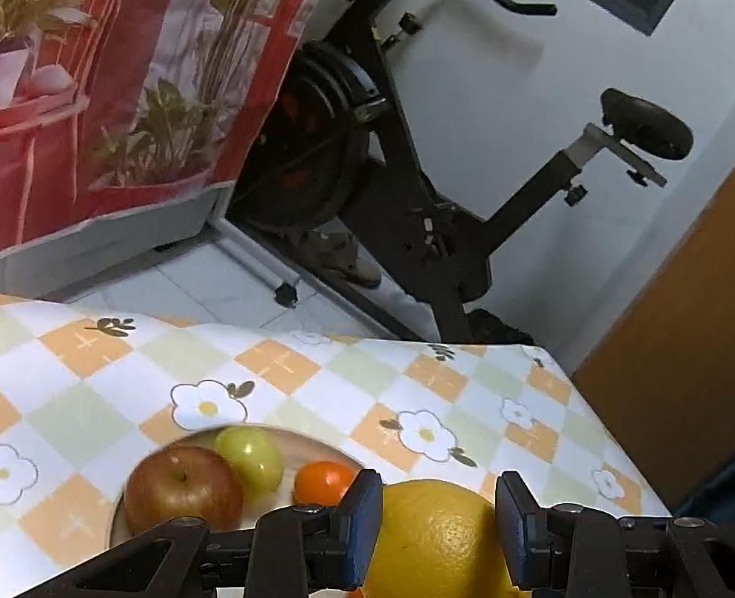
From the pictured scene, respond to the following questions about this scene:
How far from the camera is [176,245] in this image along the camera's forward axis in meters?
1.346

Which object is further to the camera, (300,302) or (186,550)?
(300,302)

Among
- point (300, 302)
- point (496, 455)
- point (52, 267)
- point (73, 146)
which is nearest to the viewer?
point (496, 455)

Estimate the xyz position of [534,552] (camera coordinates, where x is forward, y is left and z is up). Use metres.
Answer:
(0.098, -0.032, -0.050)

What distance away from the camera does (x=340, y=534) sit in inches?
4.07

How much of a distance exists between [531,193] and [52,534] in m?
1.063

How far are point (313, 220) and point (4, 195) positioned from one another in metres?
0.787

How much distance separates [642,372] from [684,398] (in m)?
0.088

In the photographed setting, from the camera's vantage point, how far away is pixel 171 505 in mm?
245

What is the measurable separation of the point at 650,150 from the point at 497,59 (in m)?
0.518

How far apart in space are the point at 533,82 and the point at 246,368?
116.7 cm

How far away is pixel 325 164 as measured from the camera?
129.8 centimetres

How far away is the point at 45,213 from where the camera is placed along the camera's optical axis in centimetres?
83.5

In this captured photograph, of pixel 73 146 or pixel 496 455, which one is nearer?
pixel 496 455

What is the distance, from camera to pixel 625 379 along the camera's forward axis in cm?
85.6

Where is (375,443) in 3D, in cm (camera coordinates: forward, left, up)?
(41.9, -0.5, -11.1)

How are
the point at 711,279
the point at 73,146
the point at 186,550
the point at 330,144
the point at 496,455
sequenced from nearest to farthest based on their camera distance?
the point at 186,550 → the point at 496,455 → the point at 711,279 → the point at 73,146 → the point at 330,144

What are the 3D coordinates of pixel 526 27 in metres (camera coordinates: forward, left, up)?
(1.254, -0.381, 0.704)

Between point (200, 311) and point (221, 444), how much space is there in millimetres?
955

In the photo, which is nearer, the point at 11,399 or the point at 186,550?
the point at 186,550

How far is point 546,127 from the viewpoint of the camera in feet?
4.292

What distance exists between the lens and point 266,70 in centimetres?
111.6

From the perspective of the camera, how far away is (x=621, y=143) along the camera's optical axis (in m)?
1.022
